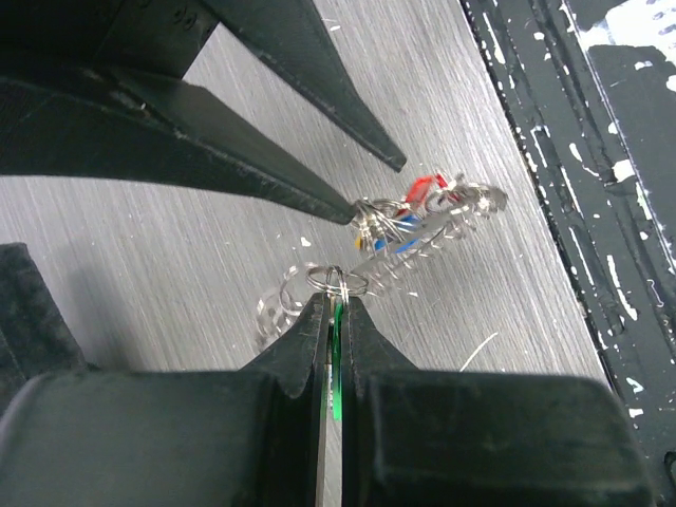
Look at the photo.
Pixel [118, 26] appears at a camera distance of 9.8 cm.
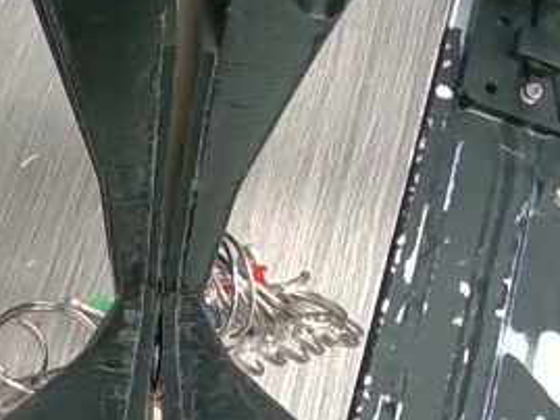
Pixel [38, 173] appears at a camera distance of 36.9 cm.
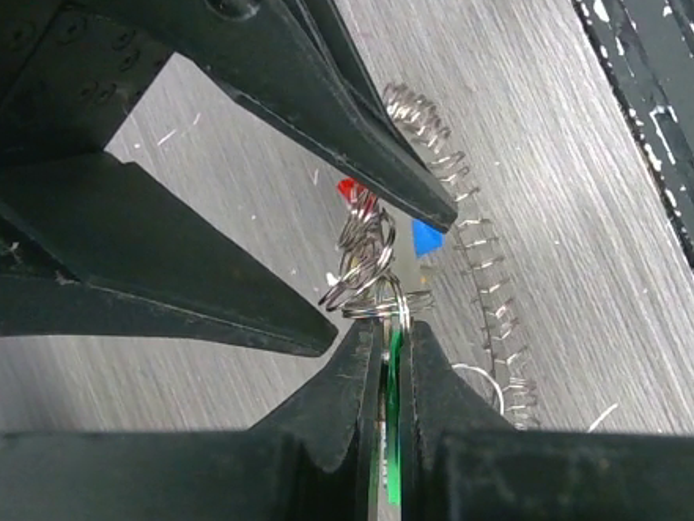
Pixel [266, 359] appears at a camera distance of 40.8 cm.
